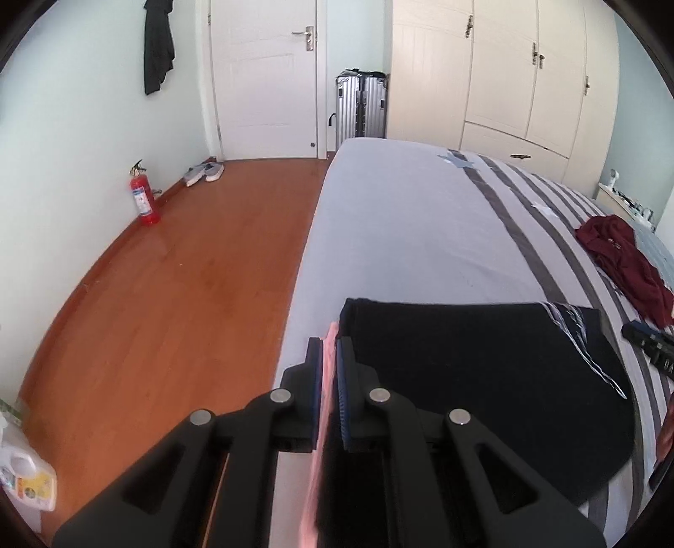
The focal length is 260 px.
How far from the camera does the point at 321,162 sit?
1.70m

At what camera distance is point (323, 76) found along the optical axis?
1.31 m

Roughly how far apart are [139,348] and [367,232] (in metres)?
0.81

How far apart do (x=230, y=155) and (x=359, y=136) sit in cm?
109.7

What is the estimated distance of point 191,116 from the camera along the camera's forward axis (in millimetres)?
1361

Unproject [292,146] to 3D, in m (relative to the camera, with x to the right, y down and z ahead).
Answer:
(-0.277, -0.922, 1.678)

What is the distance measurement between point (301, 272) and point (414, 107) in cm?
114.4

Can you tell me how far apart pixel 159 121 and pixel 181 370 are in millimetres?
1403

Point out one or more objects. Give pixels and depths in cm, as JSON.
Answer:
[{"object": "folded black printed garment", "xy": [485, 380], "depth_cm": 11.9}]

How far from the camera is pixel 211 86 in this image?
4.439 ft

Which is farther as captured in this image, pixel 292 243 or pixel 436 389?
pixel 292 243

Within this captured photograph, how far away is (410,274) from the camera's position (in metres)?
0.27

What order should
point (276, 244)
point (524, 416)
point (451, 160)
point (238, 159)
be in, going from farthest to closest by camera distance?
1. point (238, 159)
2. point (276, 244)
3. point (451, 160)
4. point (524, 416)

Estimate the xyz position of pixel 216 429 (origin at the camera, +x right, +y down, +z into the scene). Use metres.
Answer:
(-0.034, 0.046, 0.062)

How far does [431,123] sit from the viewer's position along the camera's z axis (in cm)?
102.9

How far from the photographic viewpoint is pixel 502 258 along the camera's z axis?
0.951 ft

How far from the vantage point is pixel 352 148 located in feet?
1.84
